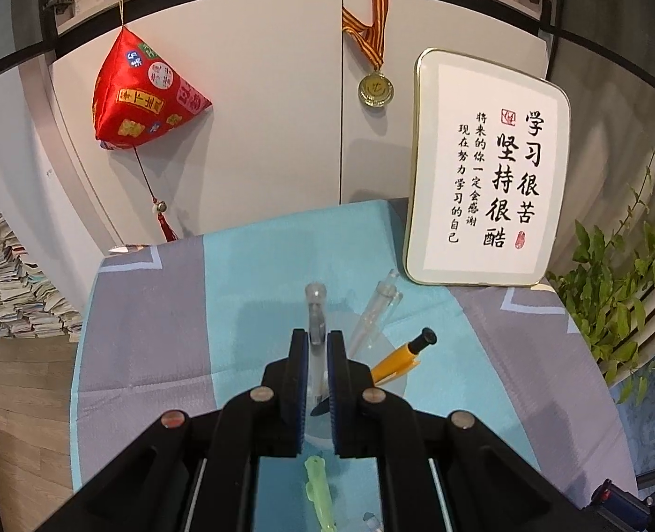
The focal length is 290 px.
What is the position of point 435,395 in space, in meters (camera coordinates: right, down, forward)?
(0.094, 0.113, 0.219)

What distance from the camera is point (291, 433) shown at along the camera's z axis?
69mm

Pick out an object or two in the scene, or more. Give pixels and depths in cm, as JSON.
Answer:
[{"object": "yellow pen", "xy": [401, 357], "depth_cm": 13.5}, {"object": "tablecloth", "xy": [155, 336], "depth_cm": 25.1}]

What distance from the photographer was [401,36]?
37.2cm

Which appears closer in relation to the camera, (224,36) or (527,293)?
(527,293)

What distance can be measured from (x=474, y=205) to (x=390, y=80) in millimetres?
331

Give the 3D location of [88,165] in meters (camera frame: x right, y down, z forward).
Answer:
(-0.462, -0.197, 0.387)

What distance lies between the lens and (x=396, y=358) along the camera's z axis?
0.137 metres

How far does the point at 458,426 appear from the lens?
6.2 centimetres

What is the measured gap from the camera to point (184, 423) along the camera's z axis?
0.061 m

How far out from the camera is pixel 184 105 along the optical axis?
0.340m

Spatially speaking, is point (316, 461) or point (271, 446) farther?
point (316, 461)

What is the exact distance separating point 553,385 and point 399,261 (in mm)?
228

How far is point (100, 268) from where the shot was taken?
1.015 feet

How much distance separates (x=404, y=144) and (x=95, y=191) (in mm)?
653

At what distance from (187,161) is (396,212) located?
38.2 cm

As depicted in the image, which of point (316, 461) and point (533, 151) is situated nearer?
point (316, 461)

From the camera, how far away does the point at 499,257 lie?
0.908 feet
